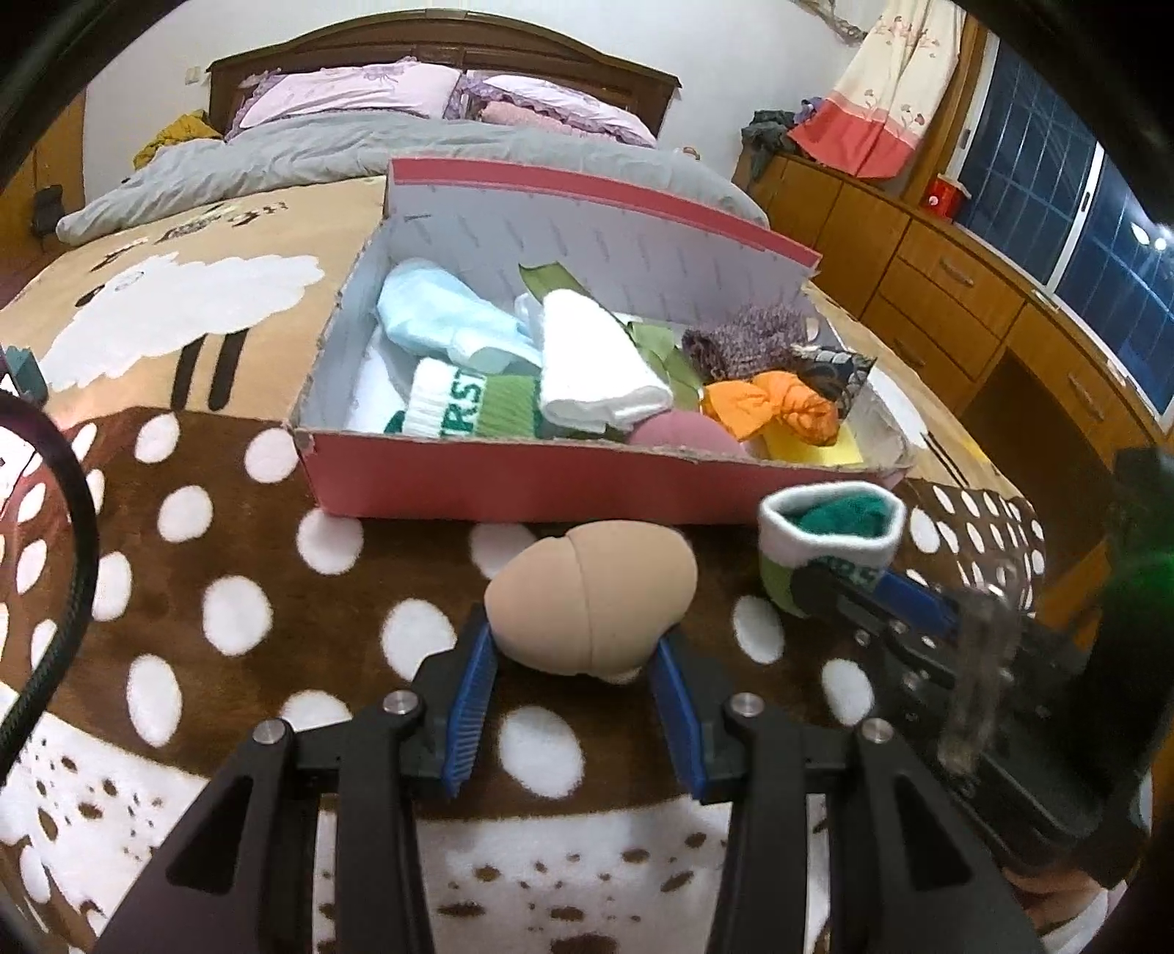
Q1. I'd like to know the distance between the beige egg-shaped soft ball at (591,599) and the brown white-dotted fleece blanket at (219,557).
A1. 5.3 inches.

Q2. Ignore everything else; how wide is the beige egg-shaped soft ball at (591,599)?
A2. 2.0 inches.

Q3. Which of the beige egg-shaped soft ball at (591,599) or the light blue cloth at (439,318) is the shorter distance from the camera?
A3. The beige egg-shaped soft ball.

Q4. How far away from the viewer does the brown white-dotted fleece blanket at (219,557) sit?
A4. 5.0 inches.

